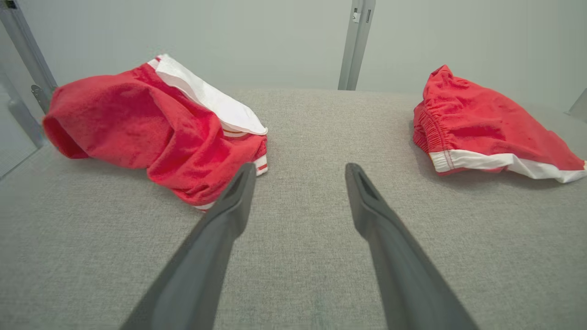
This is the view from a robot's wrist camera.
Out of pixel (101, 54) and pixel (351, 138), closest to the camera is pixel (351, 138).
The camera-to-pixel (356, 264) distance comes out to 18.3 centimeters.
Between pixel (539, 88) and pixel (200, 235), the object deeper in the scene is pixel (539, 88).
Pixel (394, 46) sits 72.6 centimeters from the camera.
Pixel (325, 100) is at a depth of 41.6 centimeters.
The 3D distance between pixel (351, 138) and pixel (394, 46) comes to 59.2 centimeters.
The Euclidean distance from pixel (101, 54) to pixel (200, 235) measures 92.0 centimeters.
